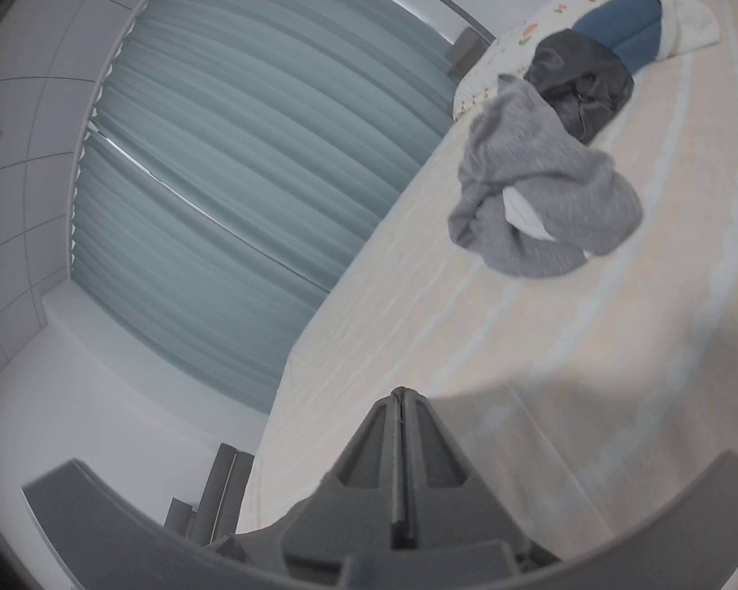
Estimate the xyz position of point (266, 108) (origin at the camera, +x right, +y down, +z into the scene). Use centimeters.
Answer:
(-60.8, -102.5, 104.0)

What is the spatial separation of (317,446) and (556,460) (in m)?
0.406

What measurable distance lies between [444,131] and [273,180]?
105.1cm

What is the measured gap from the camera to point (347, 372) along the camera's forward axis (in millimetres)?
455

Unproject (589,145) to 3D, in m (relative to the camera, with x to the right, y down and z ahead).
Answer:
(0.245, -0.165, 0.163)

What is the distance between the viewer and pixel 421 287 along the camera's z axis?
37.1cm

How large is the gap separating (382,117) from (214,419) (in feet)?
9.063

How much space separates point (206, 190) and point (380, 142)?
43.80 inches

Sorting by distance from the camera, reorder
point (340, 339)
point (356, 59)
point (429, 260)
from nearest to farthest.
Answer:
point (429, 260), point (340, 339), point (356, 59)

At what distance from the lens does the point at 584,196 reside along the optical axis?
11.5 centimetres

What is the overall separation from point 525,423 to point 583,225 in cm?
14.6

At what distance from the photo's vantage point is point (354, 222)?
1.376 m

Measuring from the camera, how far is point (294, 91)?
1002mm

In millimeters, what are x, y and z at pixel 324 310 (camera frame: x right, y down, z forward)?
(-208, 74, 1090)

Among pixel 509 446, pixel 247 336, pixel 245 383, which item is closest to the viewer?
pixel 509 446

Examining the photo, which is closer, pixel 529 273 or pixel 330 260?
pixel 529 273

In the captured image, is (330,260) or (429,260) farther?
(330,260)

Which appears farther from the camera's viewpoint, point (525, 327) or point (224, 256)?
point (224, 256)

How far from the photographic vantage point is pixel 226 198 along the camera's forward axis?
128.5cm

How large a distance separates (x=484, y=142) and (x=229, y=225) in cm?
157.4

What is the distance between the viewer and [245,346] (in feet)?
6.003

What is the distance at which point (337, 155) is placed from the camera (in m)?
1.190

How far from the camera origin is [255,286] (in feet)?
5.164
